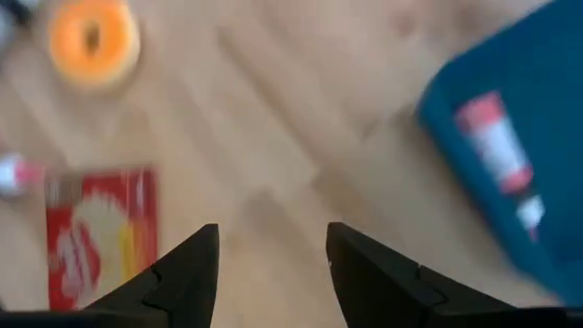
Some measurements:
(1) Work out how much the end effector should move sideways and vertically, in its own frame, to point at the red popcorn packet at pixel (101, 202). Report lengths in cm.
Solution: Go 13.9 cm left and 6.1 cm down.
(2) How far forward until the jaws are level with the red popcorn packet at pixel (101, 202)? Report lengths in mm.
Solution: Looks like 171 mm.
